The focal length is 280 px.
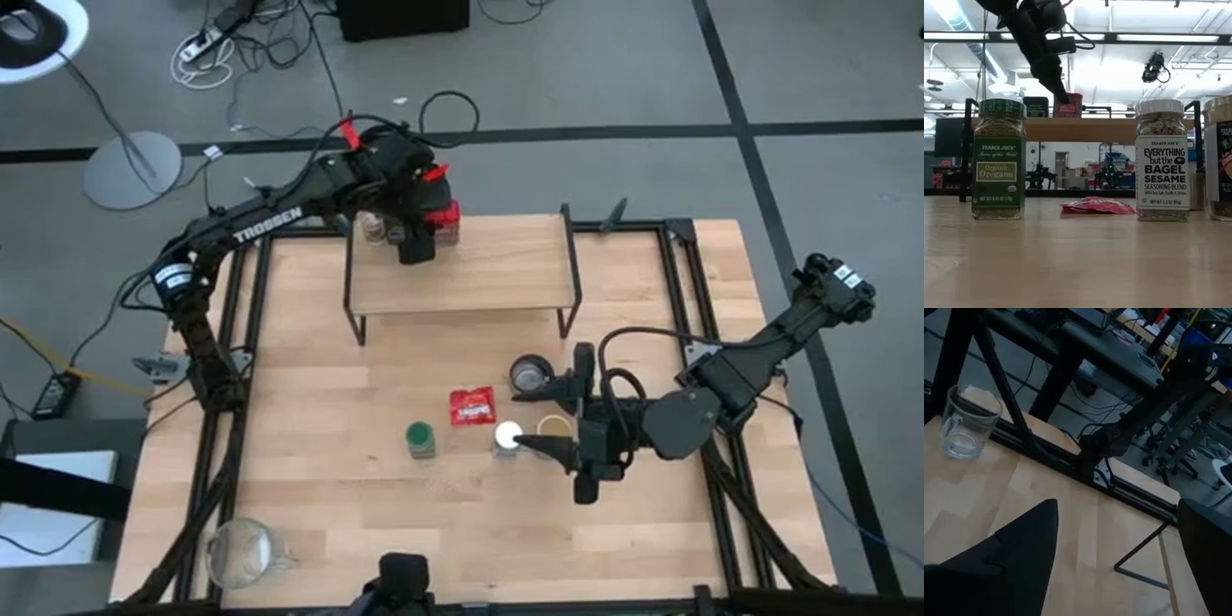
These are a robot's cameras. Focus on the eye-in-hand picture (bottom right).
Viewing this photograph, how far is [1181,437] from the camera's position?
2752 mm

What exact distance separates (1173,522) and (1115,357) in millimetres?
586

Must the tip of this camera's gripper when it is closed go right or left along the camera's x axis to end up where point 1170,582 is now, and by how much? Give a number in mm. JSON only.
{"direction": "right", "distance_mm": 124}

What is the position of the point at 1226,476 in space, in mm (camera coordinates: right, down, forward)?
(959, 97, 1746)

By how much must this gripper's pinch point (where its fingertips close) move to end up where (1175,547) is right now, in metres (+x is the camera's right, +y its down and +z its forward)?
(0.152, 0.128, 0.365)

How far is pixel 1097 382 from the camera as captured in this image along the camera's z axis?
2647 millimetres

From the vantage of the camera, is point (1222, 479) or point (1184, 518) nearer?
point (1184, 518)

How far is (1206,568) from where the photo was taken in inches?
3.23

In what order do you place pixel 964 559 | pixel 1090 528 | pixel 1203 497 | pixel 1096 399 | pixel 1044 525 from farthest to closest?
pixel 1096 399
pixel 1203 497
pixel 1090 528
pixel 1044 525
pixel 964 559

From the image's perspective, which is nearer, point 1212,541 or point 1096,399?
point 1212,541

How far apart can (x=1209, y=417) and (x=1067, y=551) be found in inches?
90.42

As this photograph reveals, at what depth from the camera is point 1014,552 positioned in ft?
0.215

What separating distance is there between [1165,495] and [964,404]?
25.13 inches

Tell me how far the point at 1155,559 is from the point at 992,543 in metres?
0.652

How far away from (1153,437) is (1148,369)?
2.042 m

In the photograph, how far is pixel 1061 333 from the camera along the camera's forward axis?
3.057 feet

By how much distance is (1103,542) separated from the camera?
1.989 ft

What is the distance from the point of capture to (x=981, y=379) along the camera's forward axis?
234.5 centimetres

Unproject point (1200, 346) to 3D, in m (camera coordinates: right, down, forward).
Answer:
(0.209, -0.196, 0.462)

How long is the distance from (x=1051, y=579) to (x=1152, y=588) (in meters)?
0.237

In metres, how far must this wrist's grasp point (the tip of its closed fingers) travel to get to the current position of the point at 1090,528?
0.527

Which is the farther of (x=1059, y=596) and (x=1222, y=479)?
(x=1222, y=479)

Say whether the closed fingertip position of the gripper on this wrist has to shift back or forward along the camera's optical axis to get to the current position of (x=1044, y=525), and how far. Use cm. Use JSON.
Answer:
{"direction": "back", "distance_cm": 2.3}

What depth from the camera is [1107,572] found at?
554 mm

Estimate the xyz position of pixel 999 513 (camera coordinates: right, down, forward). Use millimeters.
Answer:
(-146, 97, 529)

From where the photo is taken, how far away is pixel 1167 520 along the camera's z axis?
2.554ft

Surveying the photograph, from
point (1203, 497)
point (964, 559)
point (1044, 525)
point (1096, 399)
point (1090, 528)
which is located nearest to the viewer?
point (964, 559)
